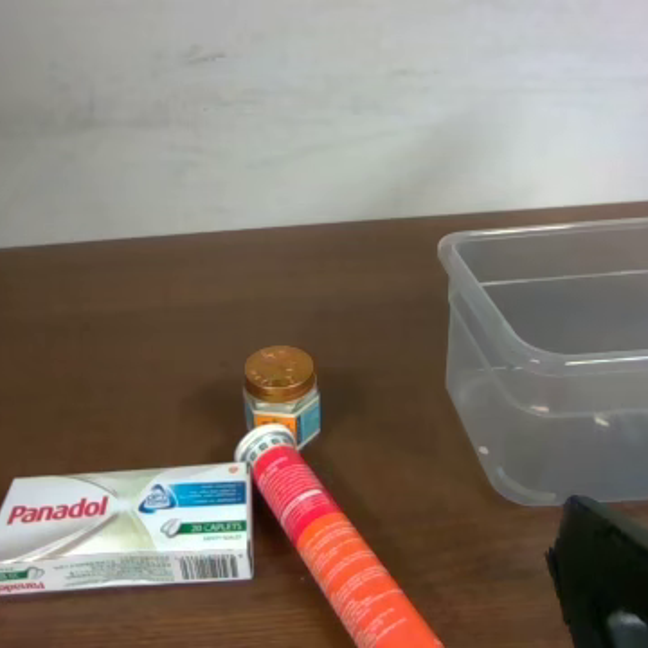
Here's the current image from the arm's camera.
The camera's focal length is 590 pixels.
Question: Still short of the orange tube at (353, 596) after the jaws advance 38 millimetres straight ahead?
Answer: yes

Question: Still short of the box at (137, 528) after the jaws advance 73 millimetres straight ahead?
Answer: yes

Question: Still short of the jar after the jaws advance 150 millimetres straight ahead?
Answer: yes

Question: I'm the arm. In my wrist camera, how far is the orange tube above or below where I'm pointing? Write numbers in words.
Answer: down by one hundred twenty-seven millimetres

Question: What is the lateral distance, with direction, from the gripper tips to the jar? Write numbers in words.
Answer: right by four millimetres

